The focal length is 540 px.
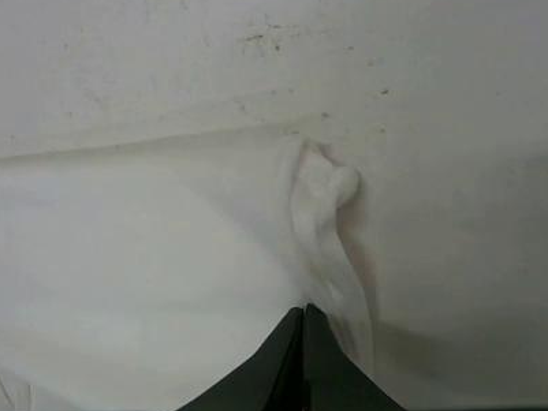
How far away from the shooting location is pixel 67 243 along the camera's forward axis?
0.795 feet

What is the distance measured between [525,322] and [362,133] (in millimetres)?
59

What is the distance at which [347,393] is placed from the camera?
8.3 cm

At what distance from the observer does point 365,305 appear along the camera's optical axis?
0.14m

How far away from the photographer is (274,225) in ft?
0.51

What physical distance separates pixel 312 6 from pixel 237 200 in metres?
0.06

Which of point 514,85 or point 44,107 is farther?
point 44,107

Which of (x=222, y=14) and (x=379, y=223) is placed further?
(x=222, y=14)

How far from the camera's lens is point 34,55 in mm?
245

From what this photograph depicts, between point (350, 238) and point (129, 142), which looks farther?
point (129, 142)

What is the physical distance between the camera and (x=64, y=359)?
260 mm

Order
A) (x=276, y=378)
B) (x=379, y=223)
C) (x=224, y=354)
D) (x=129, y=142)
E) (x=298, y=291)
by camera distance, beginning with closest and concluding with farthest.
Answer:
1. (x=276, y=378)
2. (x=379, y=223)
3. (x=298, y=291)
4. (x=224, y=354)
5. (x=129, y=142)

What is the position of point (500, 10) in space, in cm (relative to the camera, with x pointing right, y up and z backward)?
(4.6, 4.0, -10.8)

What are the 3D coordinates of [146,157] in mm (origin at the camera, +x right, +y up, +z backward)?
(-44, 17, -196)

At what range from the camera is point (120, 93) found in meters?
0.20

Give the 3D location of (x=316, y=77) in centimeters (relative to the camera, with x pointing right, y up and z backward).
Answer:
(1.1, 3.3, -14.2)

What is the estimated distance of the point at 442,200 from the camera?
0.12 m

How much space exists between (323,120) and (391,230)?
34 mm

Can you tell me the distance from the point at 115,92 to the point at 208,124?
0.05m

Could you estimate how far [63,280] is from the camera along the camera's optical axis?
0.25 meters

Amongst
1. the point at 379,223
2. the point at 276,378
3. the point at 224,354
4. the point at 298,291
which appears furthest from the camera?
the point at 224,354

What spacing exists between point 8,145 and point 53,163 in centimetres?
5.0

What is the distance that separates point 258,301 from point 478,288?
0.07 m
